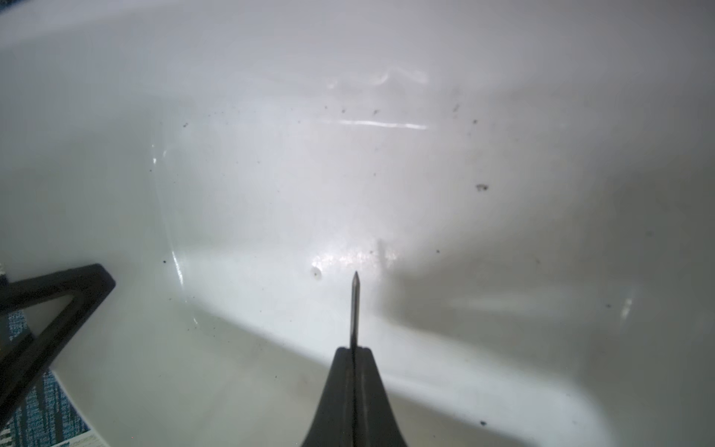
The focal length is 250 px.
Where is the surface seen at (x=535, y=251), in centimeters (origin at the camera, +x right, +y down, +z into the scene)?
(6.6, 1.0, 9.0)

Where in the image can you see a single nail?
(354, 306)

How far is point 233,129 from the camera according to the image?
124mm

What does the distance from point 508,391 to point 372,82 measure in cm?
13.0

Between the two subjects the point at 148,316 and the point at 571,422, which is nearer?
the point at 571,422

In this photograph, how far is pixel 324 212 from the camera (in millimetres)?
118

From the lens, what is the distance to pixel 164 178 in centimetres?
14.7

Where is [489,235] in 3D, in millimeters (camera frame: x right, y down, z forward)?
(51, 5, 94)

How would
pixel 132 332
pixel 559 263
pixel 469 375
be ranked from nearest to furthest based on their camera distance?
pixel 559 263
pixel 469 375
pixel 132 332

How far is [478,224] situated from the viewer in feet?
0.310

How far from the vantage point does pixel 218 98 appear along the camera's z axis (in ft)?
0.388

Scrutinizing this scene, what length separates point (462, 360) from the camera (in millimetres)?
115

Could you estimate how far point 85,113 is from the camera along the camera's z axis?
11.3 centimetres

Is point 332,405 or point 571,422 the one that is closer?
point 332,405

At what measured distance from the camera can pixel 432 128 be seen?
91 millimetres

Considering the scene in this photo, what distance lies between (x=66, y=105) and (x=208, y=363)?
145 mm

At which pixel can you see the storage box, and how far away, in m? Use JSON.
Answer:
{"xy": [270, 174], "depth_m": 0.123}

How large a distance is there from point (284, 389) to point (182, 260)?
10.0 cm

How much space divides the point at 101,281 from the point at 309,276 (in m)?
0.117
